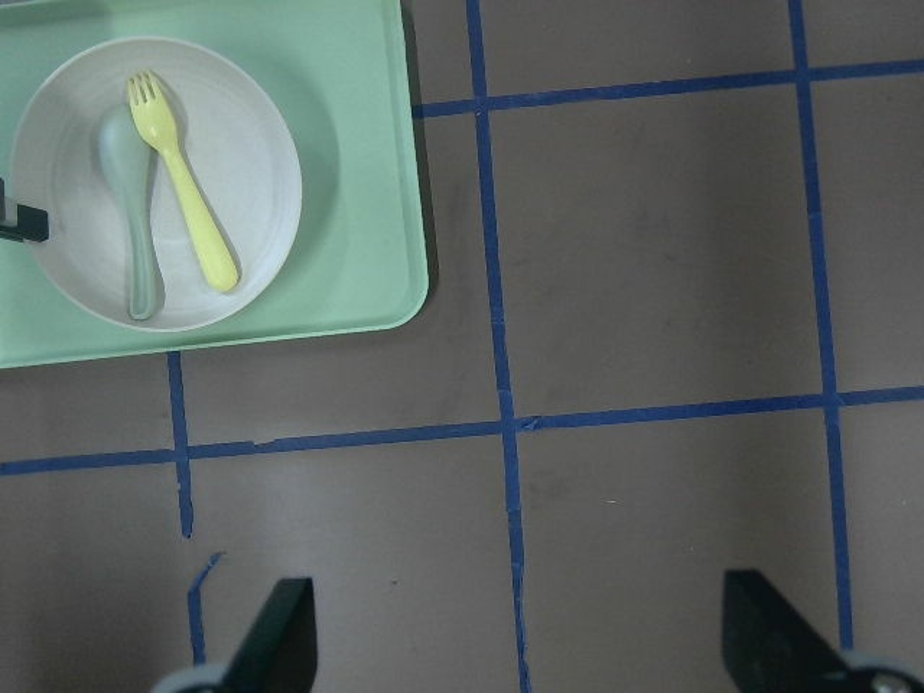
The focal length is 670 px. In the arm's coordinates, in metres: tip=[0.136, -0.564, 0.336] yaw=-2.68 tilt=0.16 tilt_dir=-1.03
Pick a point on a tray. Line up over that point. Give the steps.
Tray: at (325, 58)
Spot straight below the gripper: (492, 452)
Gap right in the picture: about -0.116 m
Gap up in the picture: about 0.291 m
Picture right, in the arm's axes = (cos(yaw), sin(yaw)) = (cos(-2.68), sin(-2.68)) = (-0.895, -0.445)
Picture up, in the arm's axes = (-sin(yaw), cos(yaw)) = (0.445, -0.895)
Move = gap right * picture right + gap up * picture up = -0.116 * (-0.895, -0.445) + 0.291 * (0.445, -0.895) = (0.233, -0.209) m
New position = tip + move = (0.136, -0.564) + (0.233, -0.209) = (0.369, -0.773) m
Length of the move = sqrt(0.233^2 + (-0.209)^2) = 0.313 m
Lined up already (within 0.02 m)? 0.313 >= 0.02, so no
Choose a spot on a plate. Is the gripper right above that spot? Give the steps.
Plate: at (236, 137)
Spot straight below the gripper: (492, 452)
Gap right in the picture: about -0.183 m
Gap up in the picture: about 0.235 m
Picture right, in the arm's axes = (cos(yaw), sin(yaw)) = (cos(-2.68), sin(-2.68)) = (-0.895, -0.445)
Picture up, in the arm's axes = (-sin(yaw), cos(yaw)) = (0.445, -0.895)
Move = gap right * picture right + gap up * picture up = -0.183 * (-0.895, -0.445) + 0.235 * (0.445, -0.895) = (0.268, -0.129) m
New position = tip + move = (0.136, -0.564) + (0.268, -0.129) = (0.404, -0.693) m
Length of the move = sqrt(0.268^2 + (-0.129)^2) = 0.297 m
Lined up (within 0.02 m)? 0.297 >= 0.02, so no
